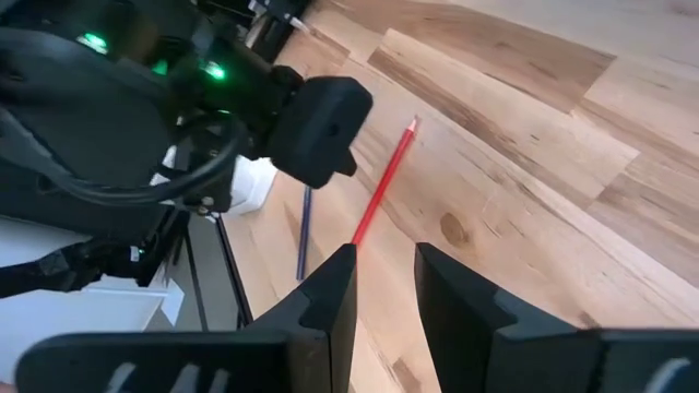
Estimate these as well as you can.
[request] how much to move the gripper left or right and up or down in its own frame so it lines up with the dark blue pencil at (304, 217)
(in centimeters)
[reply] It's 7.0 cm left and 10.9 cm down.
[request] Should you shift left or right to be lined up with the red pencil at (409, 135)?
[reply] The red pencil at (409, 135)? right.
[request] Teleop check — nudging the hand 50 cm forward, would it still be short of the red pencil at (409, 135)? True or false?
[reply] False.
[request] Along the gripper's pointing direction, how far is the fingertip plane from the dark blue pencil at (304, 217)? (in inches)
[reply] Estimated 10.9 in.
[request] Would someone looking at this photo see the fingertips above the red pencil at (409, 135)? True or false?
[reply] False.
